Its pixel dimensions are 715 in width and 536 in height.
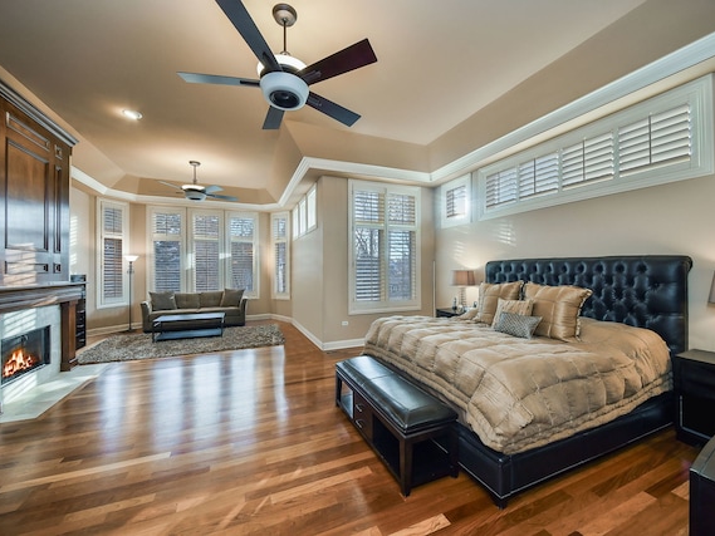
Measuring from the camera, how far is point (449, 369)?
2.15 metres

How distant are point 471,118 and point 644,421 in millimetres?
3853

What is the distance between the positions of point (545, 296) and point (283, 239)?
21.0 ft

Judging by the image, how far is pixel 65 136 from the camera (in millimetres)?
3675

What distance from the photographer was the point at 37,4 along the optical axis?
2196 millimetres

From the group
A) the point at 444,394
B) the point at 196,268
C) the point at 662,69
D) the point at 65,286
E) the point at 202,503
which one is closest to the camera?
the point at 202,503

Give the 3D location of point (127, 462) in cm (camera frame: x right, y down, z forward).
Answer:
(-166, 140, 202)

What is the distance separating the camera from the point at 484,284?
3.83 meters

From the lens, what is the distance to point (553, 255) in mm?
3659

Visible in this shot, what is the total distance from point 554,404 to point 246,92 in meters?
4.15

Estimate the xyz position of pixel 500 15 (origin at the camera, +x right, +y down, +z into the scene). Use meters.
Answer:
(1.21, -2.15, 2.53)

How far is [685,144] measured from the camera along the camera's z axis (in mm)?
2631

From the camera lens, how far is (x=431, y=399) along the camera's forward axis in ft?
6.50

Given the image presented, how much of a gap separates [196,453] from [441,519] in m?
1.75

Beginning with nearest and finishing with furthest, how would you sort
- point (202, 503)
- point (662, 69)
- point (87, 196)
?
1. point (202, 503)
2. point (662, 69)
3. point (87, 196)

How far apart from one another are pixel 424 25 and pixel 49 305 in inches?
206

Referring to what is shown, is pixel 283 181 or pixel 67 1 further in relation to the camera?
pixel 283 181

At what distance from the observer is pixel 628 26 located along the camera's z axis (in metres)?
2.61

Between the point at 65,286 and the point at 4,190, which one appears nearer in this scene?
the point at 4,190

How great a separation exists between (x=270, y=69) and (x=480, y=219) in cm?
367

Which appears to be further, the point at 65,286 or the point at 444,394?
the point at 65,286

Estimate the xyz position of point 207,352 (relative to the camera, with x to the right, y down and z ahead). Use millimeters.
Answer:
(-2468, 1385, 4684)

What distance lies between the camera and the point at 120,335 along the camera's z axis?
5.79 meters
